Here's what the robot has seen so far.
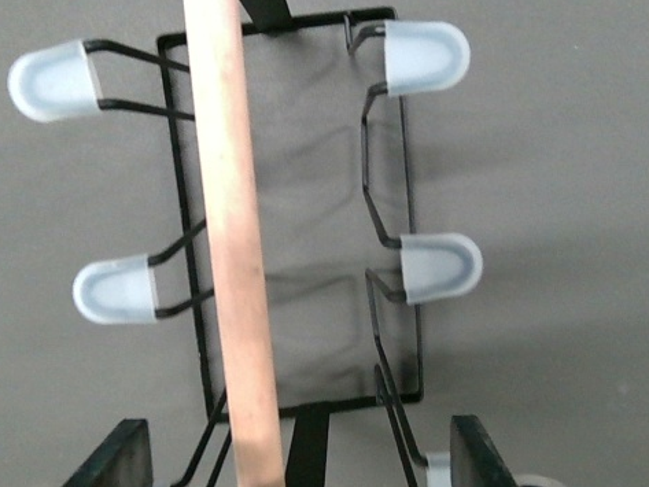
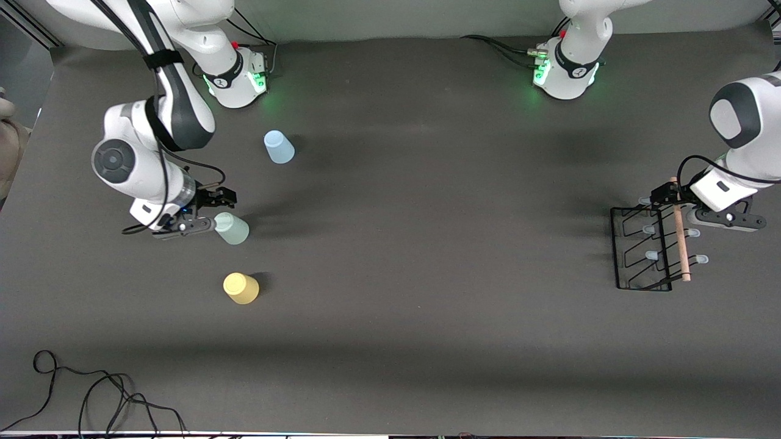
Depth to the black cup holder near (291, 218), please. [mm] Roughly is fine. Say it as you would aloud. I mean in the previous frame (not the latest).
Three hundred ten millimetres.
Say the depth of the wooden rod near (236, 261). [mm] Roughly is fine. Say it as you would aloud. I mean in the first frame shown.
One hundred thirty-eight millimetres.
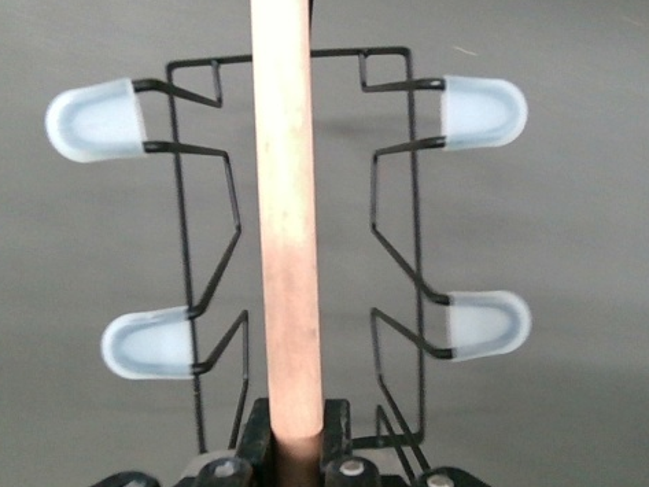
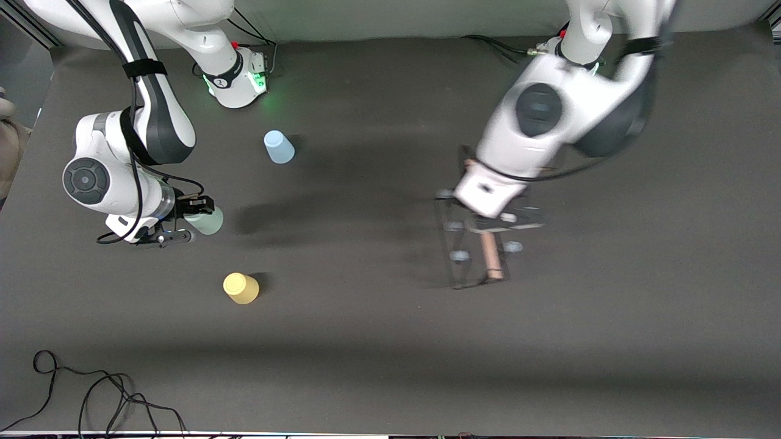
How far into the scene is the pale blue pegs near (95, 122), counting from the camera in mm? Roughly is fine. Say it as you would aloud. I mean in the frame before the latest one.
One hundred forty-six millimetres.
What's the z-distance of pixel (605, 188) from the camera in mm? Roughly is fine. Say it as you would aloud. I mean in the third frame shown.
Four hundred twenty-four millimetres.
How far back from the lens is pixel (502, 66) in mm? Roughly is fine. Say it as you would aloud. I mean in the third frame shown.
Four hundred seven millimetres.
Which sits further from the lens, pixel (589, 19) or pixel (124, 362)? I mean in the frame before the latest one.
Pixel (589, 19).
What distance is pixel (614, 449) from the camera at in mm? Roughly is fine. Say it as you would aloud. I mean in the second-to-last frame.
Four hundred sixty-two millimetres.
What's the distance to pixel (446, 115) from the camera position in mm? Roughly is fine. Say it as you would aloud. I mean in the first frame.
Three hundred millimetres.
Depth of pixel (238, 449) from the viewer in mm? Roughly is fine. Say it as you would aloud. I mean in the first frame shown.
One hundred forty-seven millimetres.
